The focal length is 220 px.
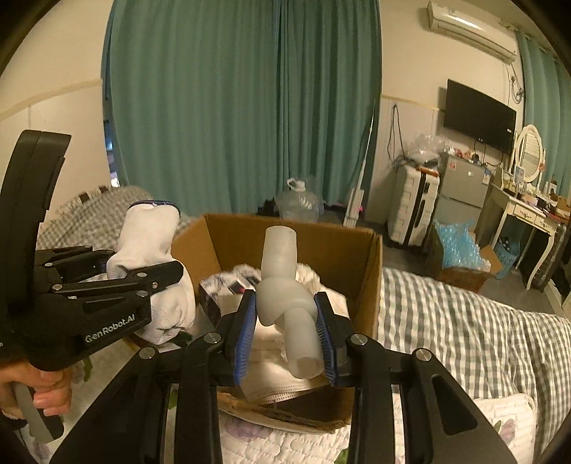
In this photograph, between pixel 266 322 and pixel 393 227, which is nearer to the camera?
pixel 266 322

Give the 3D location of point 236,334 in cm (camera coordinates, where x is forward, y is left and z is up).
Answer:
(7.8, 1.9, -3.7)

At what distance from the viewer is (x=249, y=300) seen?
0.341 ft

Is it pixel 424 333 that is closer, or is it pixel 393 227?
pixel 424 333

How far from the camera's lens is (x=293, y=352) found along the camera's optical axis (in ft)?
0.272

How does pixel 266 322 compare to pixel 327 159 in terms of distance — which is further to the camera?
pixel 327 159

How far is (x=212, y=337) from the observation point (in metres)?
0.076

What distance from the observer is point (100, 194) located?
0.597 meters

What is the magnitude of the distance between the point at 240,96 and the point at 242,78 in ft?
0.476

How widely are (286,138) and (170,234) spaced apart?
1972mm

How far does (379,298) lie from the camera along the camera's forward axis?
150 mm

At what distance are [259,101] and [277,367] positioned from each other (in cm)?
183.3

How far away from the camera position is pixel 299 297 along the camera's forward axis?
10.5 cm

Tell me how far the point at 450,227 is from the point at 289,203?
42.16 inches

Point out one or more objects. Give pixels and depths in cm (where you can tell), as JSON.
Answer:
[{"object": "knotted translucent white soft tube", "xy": [282, 286], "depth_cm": 11.1}, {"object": "water jug", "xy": [298, 203]}, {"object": "dressing table", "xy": [528, 214]}, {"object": "suitcase", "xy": [414, 207], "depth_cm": 132.9}, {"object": "floral quilt", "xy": [286, 446]}, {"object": "box", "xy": [321, 246], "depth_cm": 24.1}]

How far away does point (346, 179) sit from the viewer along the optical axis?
1930mm

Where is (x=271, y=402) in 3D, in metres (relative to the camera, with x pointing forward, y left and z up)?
(0.123, 0.010, -0.113)

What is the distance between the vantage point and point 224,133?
51.27 inches
